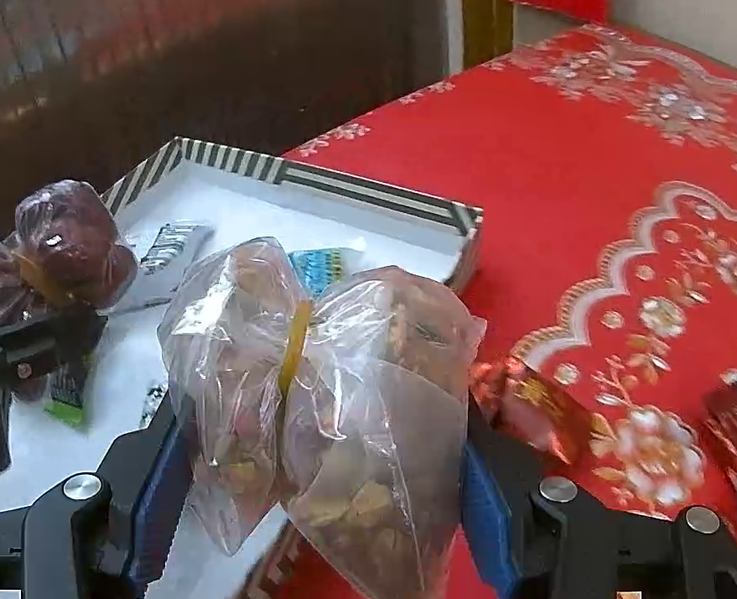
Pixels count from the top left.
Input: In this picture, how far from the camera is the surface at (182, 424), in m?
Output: 0.096 metres.
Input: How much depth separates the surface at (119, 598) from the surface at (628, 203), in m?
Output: 0.244 metres.
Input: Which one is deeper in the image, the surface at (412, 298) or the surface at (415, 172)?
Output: The surface at (415, 172).
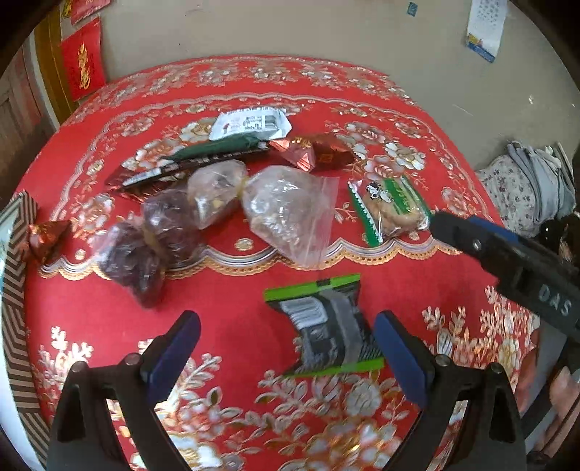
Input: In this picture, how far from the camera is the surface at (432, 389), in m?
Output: 0.053 metres.
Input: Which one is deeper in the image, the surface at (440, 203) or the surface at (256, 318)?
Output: The surface at (440, 203).
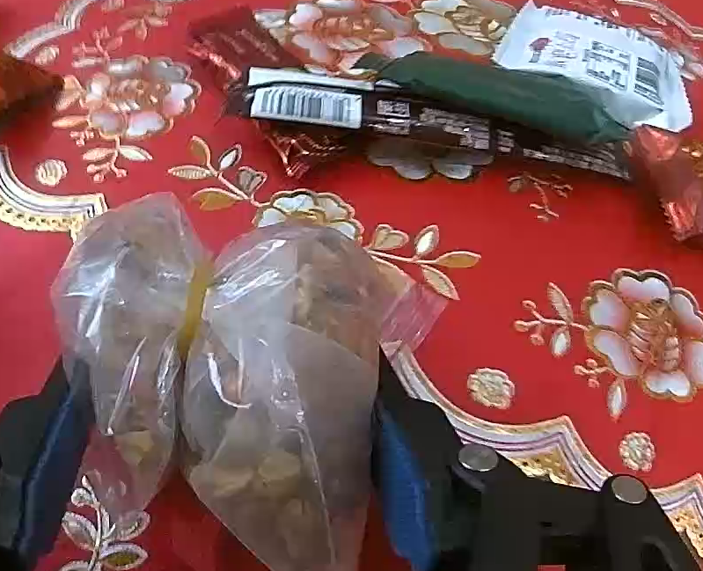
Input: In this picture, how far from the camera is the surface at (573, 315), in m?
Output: 0.148 metres.
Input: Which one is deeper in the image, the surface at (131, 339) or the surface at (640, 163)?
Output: The surface at (640, 163).
